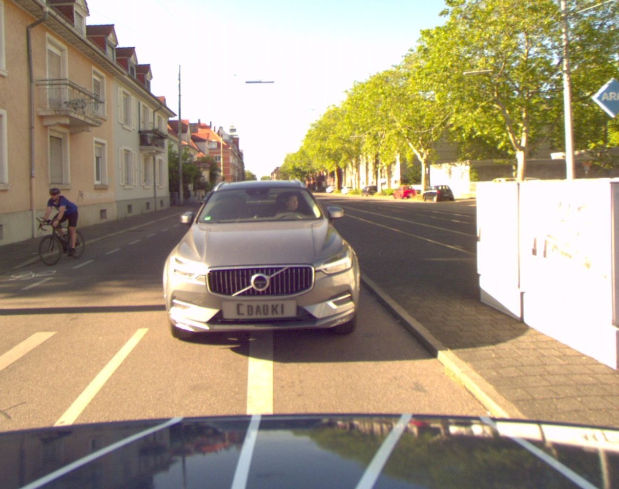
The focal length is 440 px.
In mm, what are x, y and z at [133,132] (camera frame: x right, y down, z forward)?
(-10059, -6314, 23477)

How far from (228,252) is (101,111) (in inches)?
725

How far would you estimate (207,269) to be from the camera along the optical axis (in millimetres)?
4005

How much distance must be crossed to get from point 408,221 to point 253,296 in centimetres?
1533

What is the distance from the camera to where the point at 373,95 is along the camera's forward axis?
44788 millimetres

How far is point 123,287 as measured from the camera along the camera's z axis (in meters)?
7.63

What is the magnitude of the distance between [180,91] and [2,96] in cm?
2678

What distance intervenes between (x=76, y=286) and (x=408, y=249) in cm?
728

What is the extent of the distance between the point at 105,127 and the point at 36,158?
21.6 ft

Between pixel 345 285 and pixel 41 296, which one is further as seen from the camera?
pixel 41 296

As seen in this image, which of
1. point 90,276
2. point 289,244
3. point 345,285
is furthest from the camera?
point 90,276

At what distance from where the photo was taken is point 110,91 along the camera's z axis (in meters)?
19.8

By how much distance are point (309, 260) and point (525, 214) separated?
6.91ft

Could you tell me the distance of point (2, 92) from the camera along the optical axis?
440 inches

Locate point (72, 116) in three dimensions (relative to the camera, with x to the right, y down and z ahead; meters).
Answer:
(-7.94, -4.21, 13.48)

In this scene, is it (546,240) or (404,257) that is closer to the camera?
(546,240)

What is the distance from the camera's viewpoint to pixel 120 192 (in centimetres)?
2171

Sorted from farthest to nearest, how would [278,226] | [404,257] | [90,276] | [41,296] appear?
[404,257], [90,276], [41,296], [278,226]

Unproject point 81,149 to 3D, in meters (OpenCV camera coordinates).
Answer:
(-9.29, -3.79, 16.59)

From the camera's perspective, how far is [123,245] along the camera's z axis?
44.0ft

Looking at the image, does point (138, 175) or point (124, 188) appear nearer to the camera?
point (124, 188)

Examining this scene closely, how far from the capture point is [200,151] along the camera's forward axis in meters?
64.5

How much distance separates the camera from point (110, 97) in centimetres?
1983
